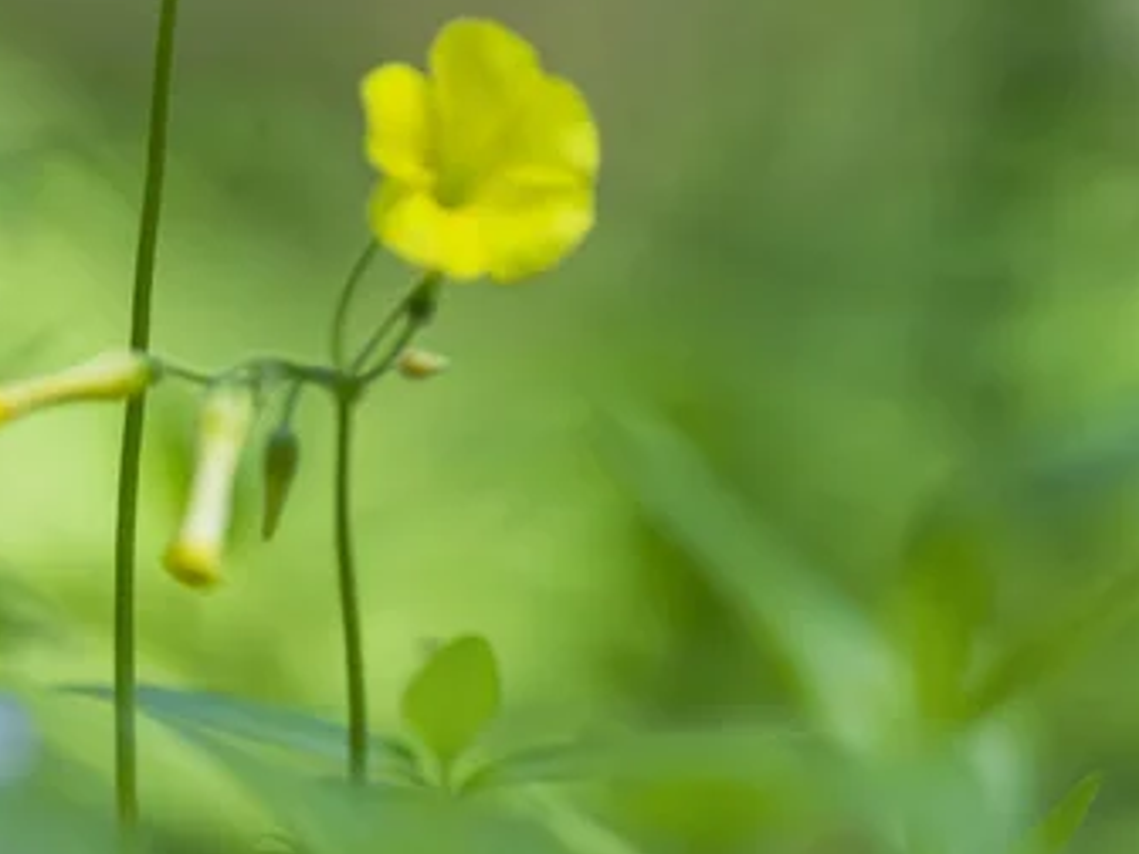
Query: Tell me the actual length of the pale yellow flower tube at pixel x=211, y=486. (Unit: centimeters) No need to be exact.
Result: 2 centimeters
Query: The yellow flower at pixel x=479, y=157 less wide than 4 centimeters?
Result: yes
